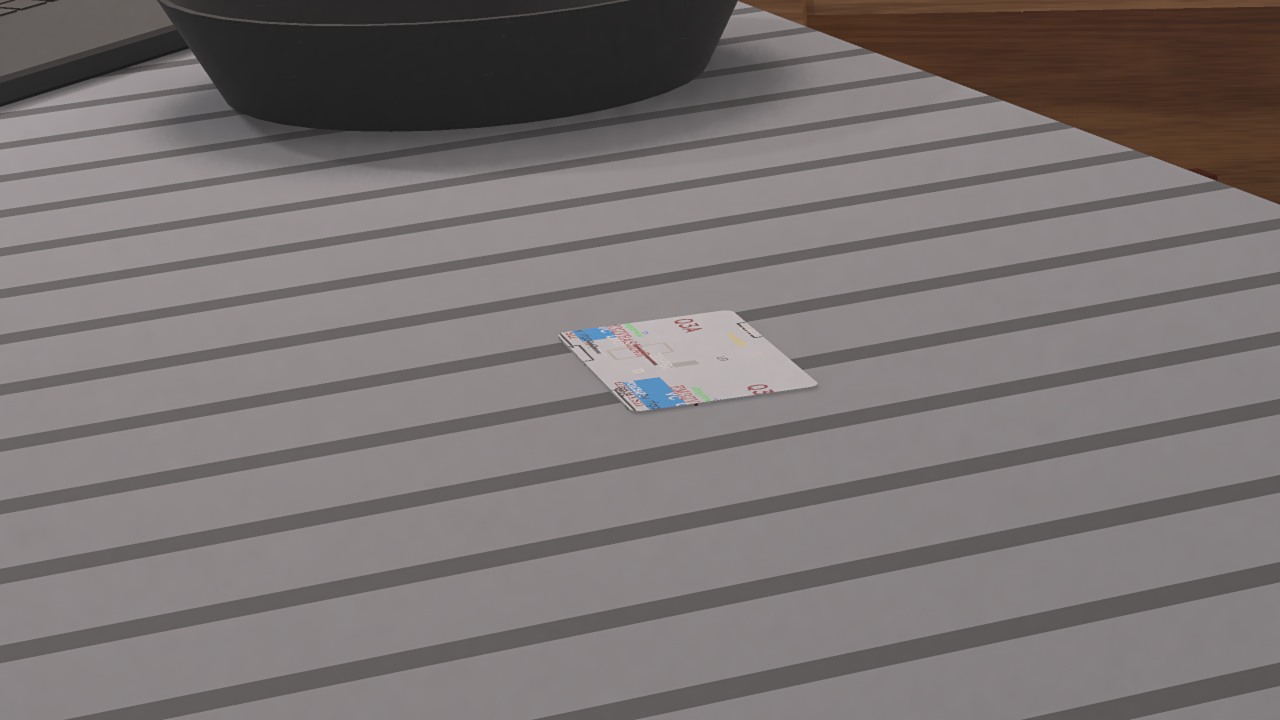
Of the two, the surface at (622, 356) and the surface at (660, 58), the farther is the surface at (660, 58).
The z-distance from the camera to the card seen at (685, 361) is 102.6cm.
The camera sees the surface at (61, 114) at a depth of 140.8cm.
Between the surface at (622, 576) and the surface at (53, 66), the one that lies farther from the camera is the surface at (53, 66).
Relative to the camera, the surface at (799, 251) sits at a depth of 113.8cm.
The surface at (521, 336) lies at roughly 106.5cm from the camera.
